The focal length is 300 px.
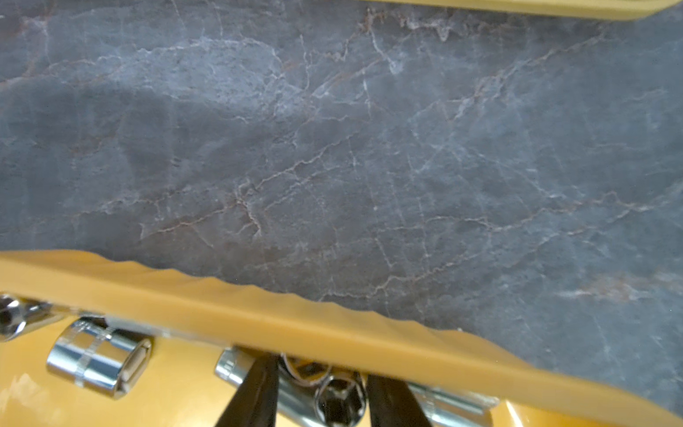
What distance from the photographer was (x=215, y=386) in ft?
0.377

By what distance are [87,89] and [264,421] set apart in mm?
139

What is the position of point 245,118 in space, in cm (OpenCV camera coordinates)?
(-4.1, -3.8, 12.1)

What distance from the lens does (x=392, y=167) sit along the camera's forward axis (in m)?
0.125

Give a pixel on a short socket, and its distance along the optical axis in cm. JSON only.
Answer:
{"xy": [98, 355], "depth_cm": 9.8}

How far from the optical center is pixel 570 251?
0.130 m

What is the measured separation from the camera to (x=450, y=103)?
0.127 m

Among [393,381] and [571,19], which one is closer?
[393,381]

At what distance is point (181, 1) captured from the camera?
120 mm

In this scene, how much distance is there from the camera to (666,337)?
0.432 feet

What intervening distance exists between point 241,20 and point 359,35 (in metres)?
0.051

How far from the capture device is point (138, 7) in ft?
0.390

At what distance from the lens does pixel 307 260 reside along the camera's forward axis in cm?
12.2

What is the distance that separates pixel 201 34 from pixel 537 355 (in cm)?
18.8

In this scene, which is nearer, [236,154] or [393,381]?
[393,381]

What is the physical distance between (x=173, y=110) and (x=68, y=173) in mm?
51

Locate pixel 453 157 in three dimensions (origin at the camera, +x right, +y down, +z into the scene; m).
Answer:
(0.047, -0.022, 0.127)
